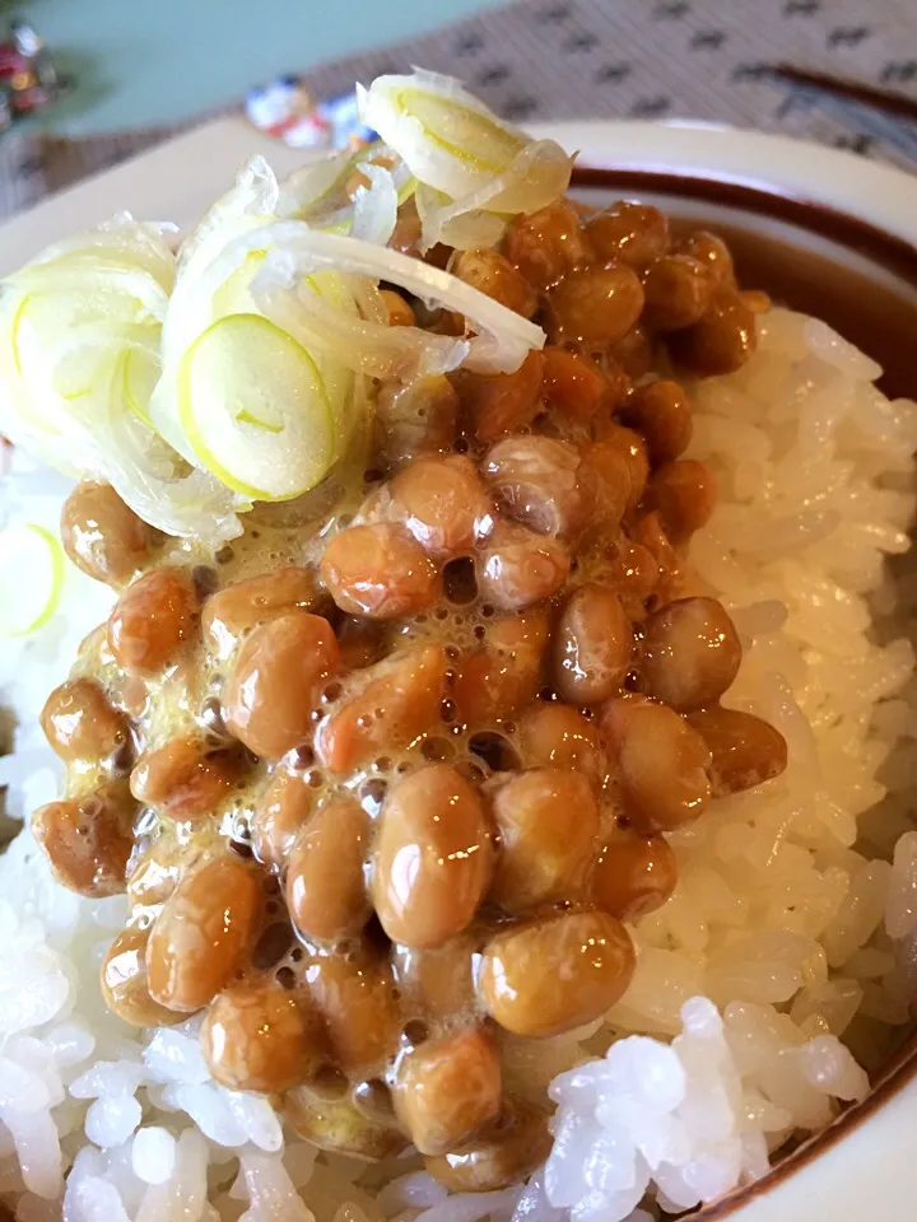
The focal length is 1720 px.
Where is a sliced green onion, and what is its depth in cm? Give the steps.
Pixel: (256, 409)
Edges: (214, 322), (297, 495)
Span in the image = √((297 - 214)² + (495 - 322)²) = 192 px
Real span ≈ 1.3 cm
Distance = focal length × real span / span in the image = 1720 × 1.3 / 192 = 11.6 cm
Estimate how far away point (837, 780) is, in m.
0.135
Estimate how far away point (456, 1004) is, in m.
0.109
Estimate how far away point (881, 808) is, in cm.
13.6
